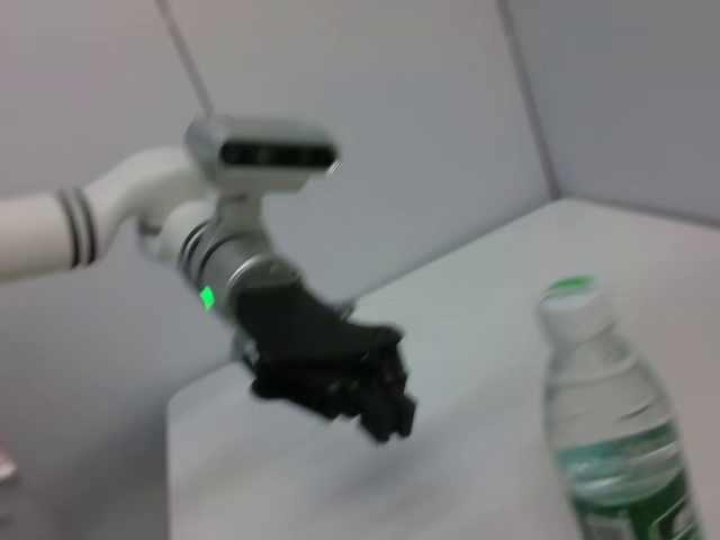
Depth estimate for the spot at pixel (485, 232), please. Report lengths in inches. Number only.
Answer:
37.5
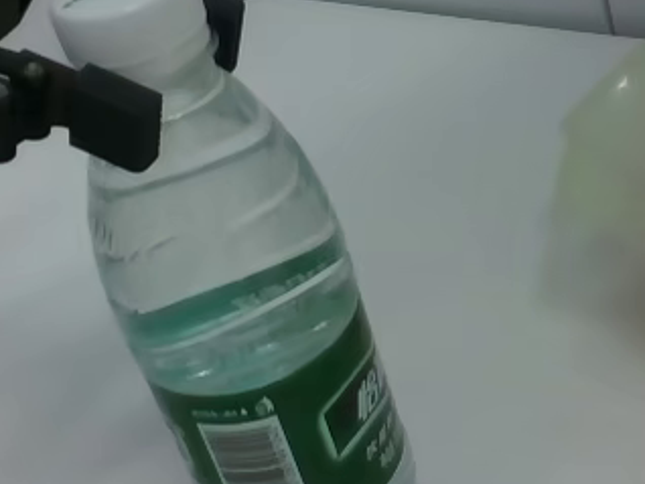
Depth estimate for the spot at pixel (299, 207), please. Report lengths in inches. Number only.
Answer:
12.1
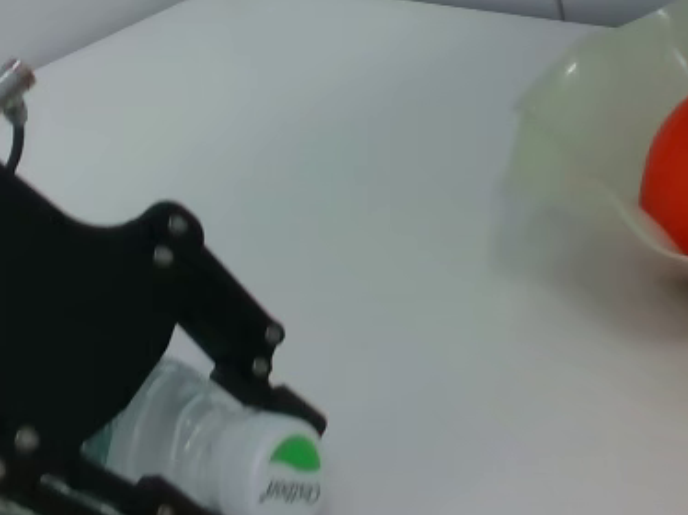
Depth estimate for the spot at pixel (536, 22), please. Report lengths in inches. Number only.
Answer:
25.4
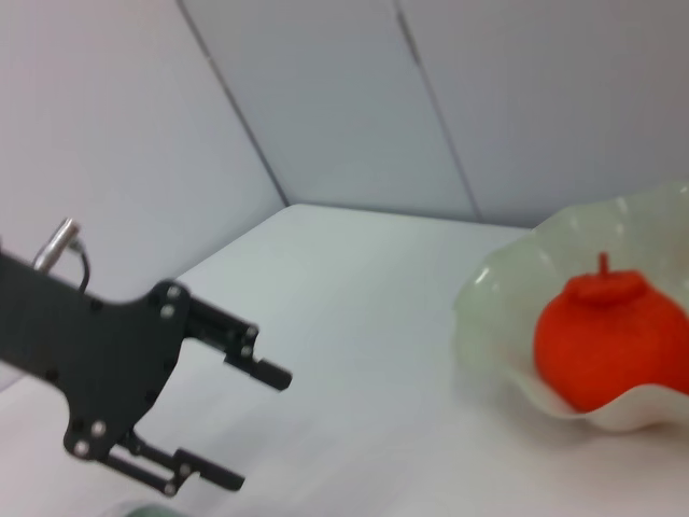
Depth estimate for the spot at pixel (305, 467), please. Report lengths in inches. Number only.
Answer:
17.0
